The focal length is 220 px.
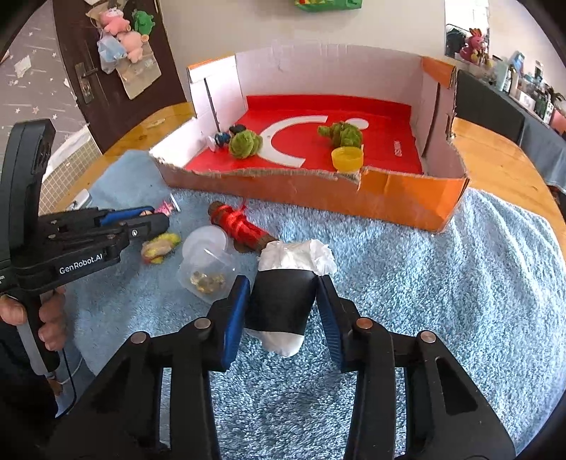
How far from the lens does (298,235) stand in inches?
6.17

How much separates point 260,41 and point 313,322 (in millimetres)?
1419

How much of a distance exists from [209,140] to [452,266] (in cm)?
27.7

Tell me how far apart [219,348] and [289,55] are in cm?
34.0

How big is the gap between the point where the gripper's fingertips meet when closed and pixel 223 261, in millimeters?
44

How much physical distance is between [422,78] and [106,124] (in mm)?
1405

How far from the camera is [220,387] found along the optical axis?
96 millimetres

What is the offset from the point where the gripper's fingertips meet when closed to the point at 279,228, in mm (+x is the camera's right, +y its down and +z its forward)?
(-2, -35, 33)

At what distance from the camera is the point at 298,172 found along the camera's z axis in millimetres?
122

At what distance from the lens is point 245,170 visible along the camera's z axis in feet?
0.446

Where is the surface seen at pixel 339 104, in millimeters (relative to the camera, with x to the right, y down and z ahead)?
(85, -176, 276)

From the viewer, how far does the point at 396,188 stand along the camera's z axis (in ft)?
0.372

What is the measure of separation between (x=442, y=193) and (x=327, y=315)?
0.100m

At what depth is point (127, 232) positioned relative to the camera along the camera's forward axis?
13.3cm

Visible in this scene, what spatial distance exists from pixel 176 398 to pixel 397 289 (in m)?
0.127

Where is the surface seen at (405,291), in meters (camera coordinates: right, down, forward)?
(0.077, 0.041, 0.116)

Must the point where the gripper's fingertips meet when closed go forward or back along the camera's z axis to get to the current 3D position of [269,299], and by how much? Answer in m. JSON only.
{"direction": "back", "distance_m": 0.027}

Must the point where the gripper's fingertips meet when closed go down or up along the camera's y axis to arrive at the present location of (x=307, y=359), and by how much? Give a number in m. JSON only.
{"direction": "down", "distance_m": 0.037}

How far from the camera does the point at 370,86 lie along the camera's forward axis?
237 mm

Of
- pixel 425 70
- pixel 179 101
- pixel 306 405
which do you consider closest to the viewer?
pixel 306 405

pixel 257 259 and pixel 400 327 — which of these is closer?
pixel 400 327

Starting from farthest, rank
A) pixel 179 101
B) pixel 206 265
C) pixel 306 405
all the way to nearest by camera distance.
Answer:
1. pixel 179 101
2. pixel 206 265
3. pixel 306 405

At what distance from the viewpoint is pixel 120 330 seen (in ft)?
0.398

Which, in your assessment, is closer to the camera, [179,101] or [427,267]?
[427,267]

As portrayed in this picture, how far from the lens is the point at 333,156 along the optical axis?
0.193 metres

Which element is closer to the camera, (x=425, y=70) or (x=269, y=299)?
(x=269, y=299)

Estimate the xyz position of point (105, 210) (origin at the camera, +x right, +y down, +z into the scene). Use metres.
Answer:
(-0.168, -0.014, 0.159)
